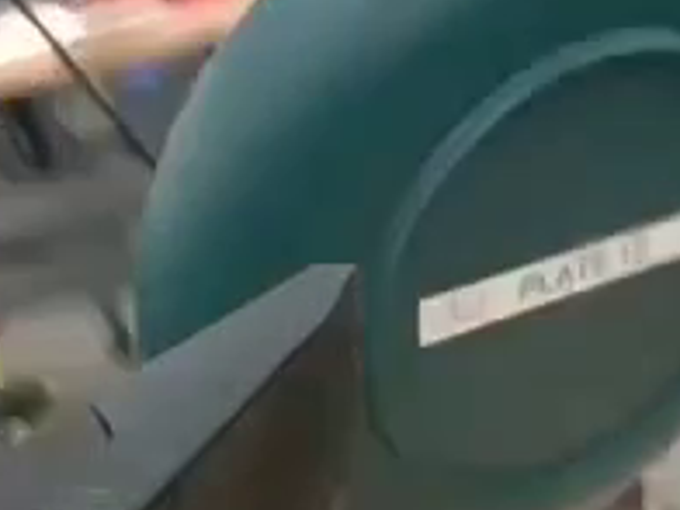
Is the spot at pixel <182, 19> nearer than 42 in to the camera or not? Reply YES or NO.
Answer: NO
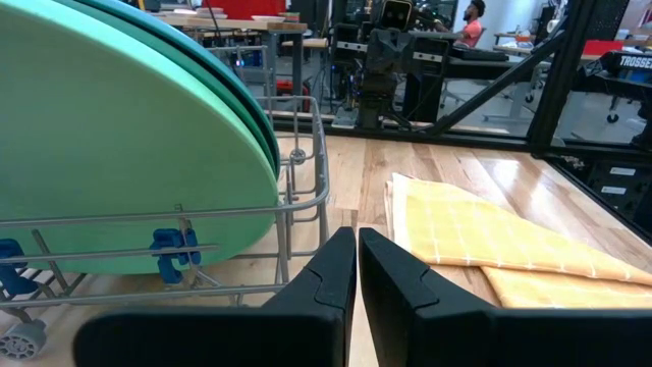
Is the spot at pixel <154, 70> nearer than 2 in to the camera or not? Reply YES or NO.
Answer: NO
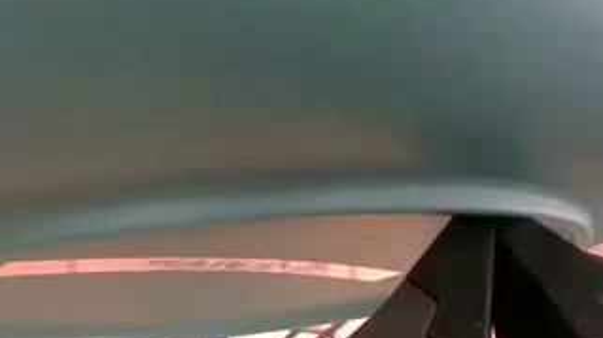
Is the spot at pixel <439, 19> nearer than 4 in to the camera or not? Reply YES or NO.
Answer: YES
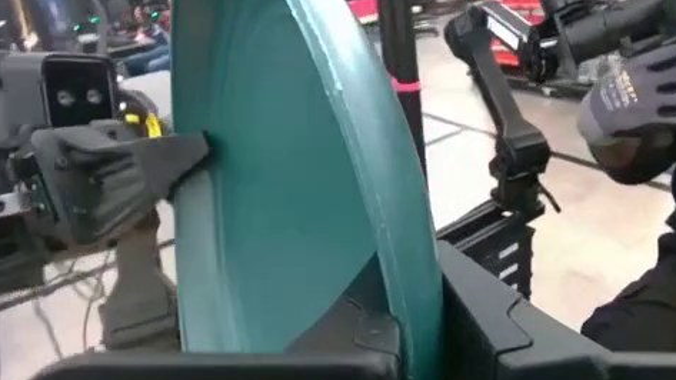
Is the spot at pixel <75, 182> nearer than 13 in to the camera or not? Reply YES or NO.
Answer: YES
